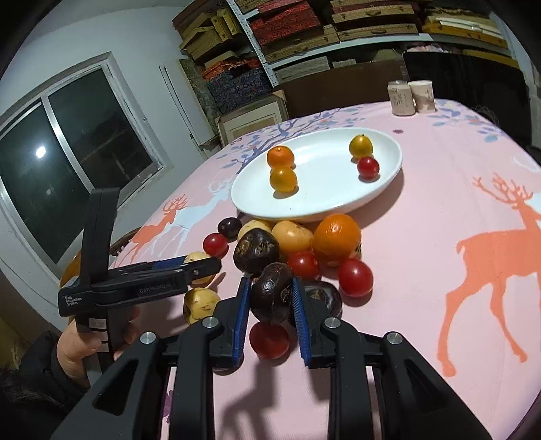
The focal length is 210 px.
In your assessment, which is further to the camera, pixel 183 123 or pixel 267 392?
pixel 183 123

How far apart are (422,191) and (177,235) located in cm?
38.9

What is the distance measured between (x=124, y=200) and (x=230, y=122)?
102.0 centimetres

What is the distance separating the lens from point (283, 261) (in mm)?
194

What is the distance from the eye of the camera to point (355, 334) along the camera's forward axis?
0.223ft

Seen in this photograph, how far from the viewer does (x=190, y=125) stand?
1448mm

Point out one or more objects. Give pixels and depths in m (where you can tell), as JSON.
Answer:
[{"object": "pink deer-print worktop", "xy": [456, 210]}, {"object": "dark purple passion fruit", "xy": [270, 293], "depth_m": 0.111}]

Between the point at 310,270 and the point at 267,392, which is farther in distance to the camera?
the point at 310,270

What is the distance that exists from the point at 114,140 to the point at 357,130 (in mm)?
1554

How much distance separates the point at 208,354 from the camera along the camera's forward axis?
6.3 cm

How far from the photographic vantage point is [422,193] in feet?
0.65

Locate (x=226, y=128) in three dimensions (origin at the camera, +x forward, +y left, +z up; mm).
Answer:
(1564, 386, 855)

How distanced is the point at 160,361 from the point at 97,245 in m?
0.12

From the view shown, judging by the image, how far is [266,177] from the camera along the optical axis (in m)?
0.36

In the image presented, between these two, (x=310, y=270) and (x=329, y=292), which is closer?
(x=329, y=292)

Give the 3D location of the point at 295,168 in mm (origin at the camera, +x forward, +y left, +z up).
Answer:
(347, -40, 107)

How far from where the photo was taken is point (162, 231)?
39.2 centimetres

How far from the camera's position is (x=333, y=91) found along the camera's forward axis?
1096mm
